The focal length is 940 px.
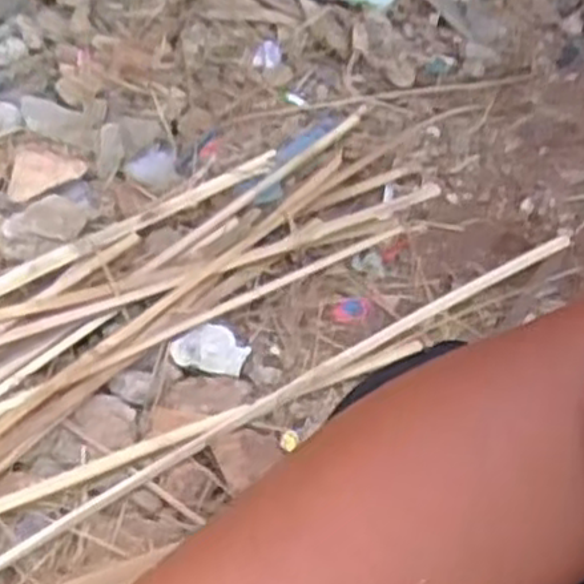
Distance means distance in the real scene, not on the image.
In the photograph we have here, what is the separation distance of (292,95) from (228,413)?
502mm

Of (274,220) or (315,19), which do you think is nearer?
(274,220)

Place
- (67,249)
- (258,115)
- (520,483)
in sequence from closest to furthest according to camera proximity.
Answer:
1. (520,483)
2. (67,249)
3. (258,115)

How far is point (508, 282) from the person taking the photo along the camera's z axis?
3.310ft

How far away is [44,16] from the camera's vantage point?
4.256 ft

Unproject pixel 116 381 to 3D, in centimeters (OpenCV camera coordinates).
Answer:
(-17.2, 8.8, 93.4)

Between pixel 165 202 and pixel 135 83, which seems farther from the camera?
pixel 135 83

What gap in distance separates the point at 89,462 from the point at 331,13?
27.80 inches

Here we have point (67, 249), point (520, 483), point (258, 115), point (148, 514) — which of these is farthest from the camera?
point (258, 115)

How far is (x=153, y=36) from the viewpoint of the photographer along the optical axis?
1267 millimetres

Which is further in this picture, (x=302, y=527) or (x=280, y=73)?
(x=280, y=73)

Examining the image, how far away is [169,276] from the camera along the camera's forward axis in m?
0.991

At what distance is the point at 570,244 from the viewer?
1.035m

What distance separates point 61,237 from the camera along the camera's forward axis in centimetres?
105.4

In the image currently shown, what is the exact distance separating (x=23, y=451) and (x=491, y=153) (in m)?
0.655

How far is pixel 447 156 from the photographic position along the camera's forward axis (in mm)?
1166

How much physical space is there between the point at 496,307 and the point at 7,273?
1.697ft

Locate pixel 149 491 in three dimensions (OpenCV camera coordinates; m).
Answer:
(-0.131, 0.184, 0.871)

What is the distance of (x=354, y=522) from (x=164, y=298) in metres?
0.644

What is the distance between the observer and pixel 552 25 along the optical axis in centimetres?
136.3

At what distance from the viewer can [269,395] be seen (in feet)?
2.993

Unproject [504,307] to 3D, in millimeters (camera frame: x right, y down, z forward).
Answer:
(231, 17, 1014)

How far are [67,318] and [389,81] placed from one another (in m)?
0.559
